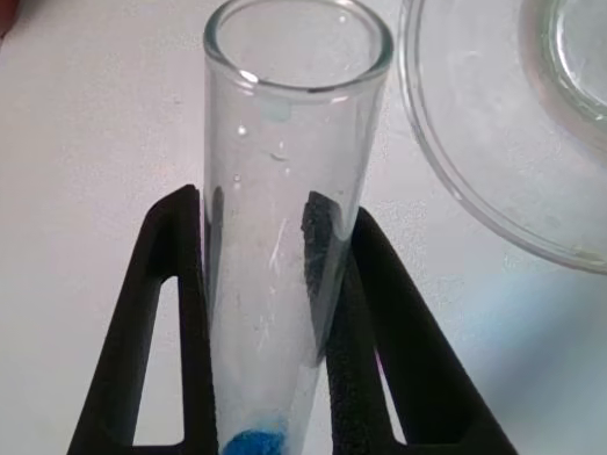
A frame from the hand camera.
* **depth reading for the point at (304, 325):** 11.1 centimetres.
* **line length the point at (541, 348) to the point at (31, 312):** 22.5 centimetres.
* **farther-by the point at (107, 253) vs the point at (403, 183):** 7.3 centimetres.
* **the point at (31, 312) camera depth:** 33.5 centimetres.
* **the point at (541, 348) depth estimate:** 21.7 centimetres.
